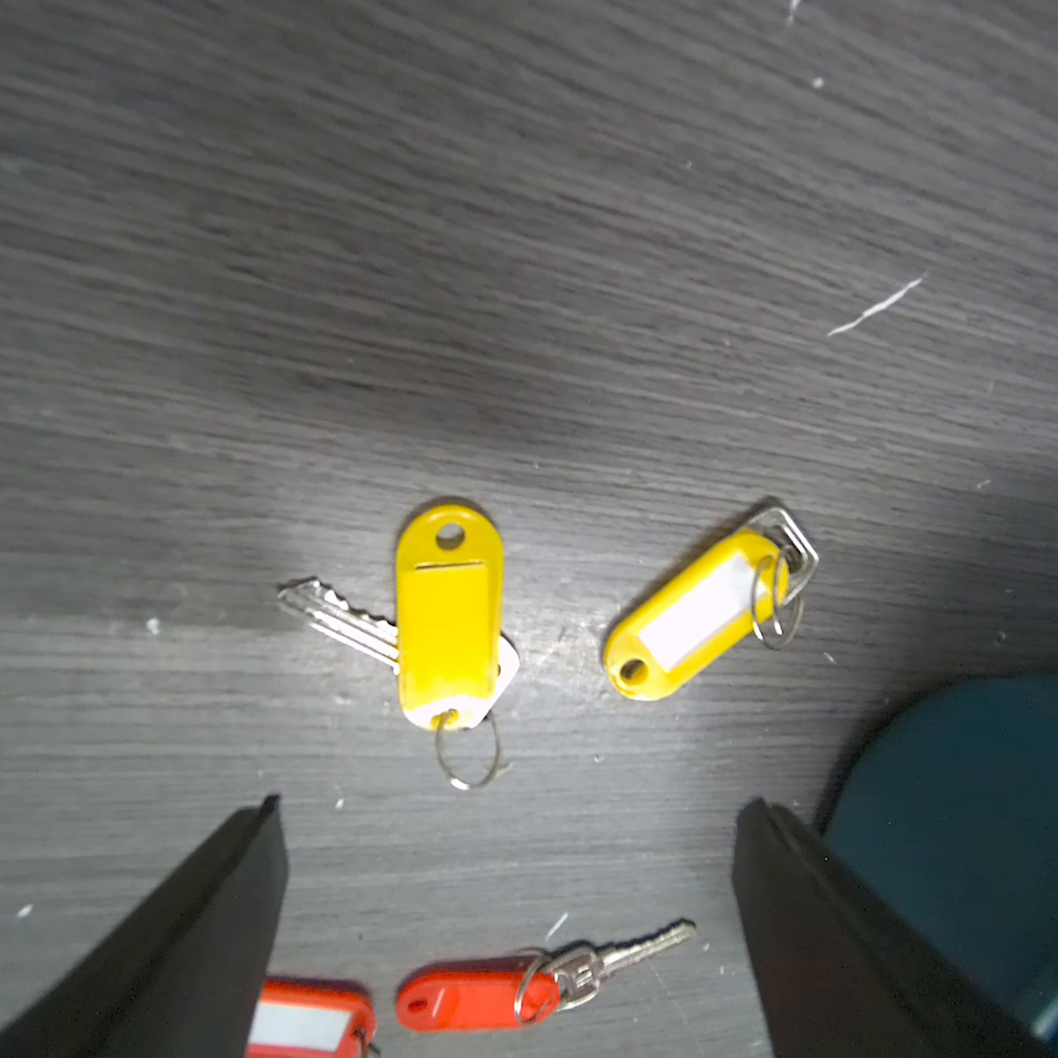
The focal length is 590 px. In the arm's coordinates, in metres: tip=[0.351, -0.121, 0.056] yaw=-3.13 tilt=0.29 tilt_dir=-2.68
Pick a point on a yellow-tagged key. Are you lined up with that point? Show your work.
Yellow-tagged key: at (691, 619)
Where the gripper would land: (450, 697)
Offset right in the image: about 0.057 m
Offset up in the image: about 0.010 m
Image right, in the arm's axes = (cos(yaw), sin(yaw)) = (cos(-3.13), sin(-3.13)) = (-1.000, -0.012)
Image up, in the arm's axes = (-sin(yaw), cos(yaw)) = (0.012, -1.000)
Move = offset right * image right + offset up * image up = 0.057 * (-1.000, -0.012) + 0.010 * (0.012, -1.000) = (-0.057, -0.011) m
New position = tip + move = (0.351, -0.121) + (-0.057, -0.011) = (0.294, -0.132) m
Distance to move = sqrt((-0.057)^2 + (-0.011)^2) = 0.058 m
Lined up (within 0.02 m)? 0.058 >= 0.02, so no
